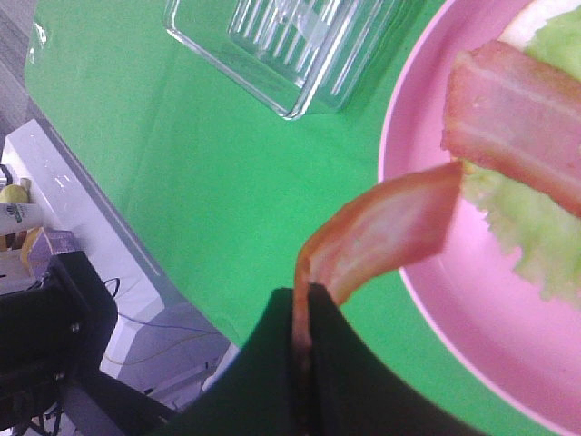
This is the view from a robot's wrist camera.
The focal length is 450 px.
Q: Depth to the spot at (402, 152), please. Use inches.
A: About 9in.
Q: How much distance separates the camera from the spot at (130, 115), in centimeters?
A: About 42cm.
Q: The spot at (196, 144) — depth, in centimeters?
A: About 37cm.
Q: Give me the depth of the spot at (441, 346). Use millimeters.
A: About 245mm.
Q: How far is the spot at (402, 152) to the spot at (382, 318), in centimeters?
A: About 10cm.
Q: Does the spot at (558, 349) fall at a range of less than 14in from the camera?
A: Yep.
